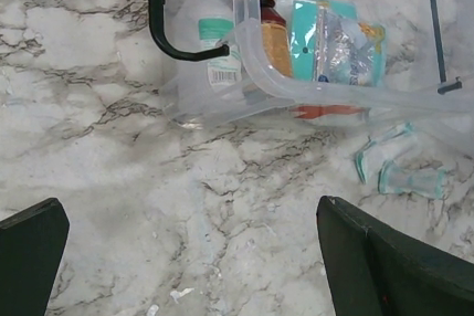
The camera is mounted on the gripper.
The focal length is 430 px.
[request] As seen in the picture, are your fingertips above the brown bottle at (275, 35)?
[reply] No
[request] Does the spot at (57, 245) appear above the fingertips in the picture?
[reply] No
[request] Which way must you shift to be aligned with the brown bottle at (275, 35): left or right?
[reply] right
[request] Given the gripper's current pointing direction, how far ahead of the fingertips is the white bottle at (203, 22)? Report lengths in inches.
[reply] 6.5
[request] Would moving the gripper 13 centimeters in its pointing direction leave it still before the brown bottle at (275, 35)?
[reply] Yes
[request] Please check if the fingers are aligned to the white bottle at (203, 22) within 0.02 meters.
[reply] No
